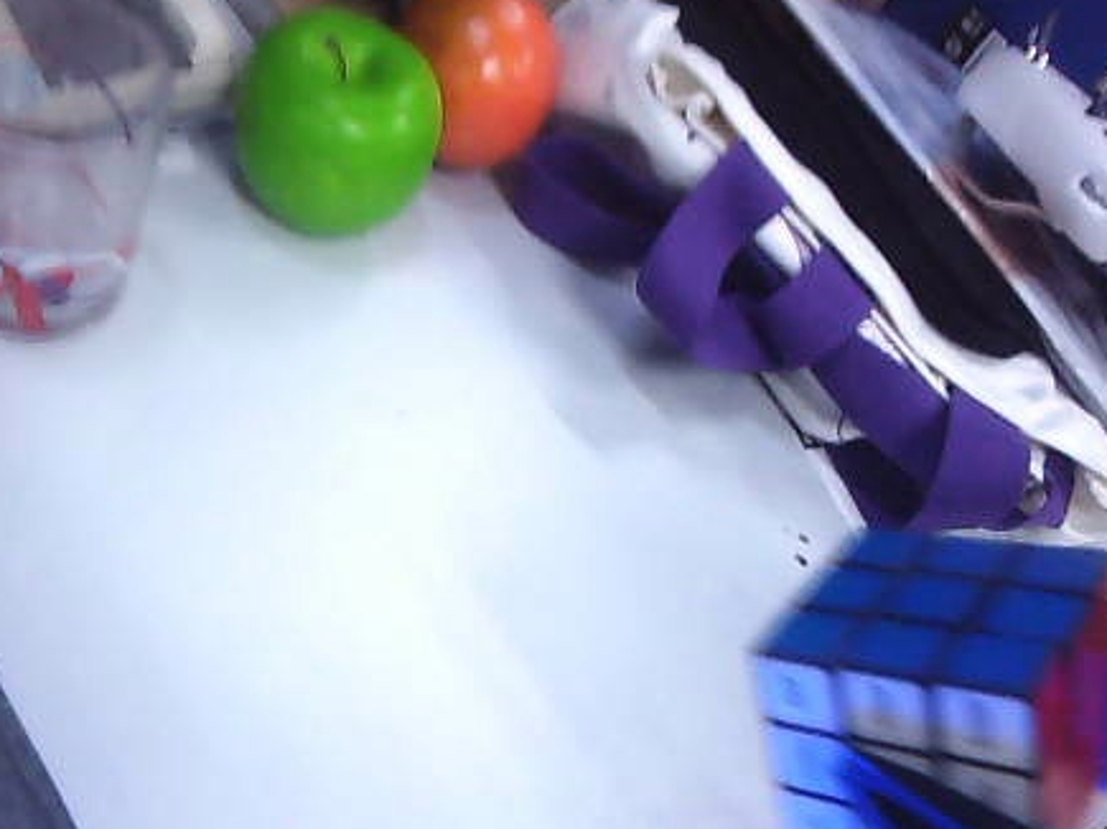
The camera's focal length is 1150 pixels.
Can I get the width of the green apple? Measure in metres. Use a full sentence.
To grasp the green apple, the gripper must open about 0.077 m.

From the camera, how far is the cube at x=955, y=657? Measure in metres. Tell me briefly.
The depth at the cube at x=955, y=657 is 0.240 m.

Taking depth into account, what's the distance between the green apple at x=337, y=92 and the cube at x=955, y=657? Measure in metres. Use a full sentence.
The actual distance between the green apple at x=337, y=92 and the cube at x=955, y=657 is close to 0.295 m.

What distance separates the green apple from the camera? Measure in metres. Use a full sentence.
Looking through the camera, the green apple is about 0.421 m away.

